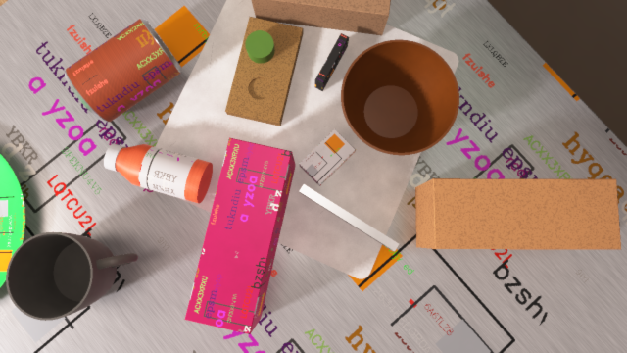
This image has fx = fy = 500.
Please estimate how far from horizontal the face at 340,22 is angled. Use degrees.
90
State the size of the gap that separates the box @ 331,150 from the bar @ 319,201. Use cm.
0.9
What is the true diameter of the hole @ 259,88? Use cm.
2.7
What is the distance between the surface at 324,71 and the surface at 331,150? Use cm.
9.3
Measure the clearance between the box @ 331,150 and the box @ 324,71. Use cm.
5.2
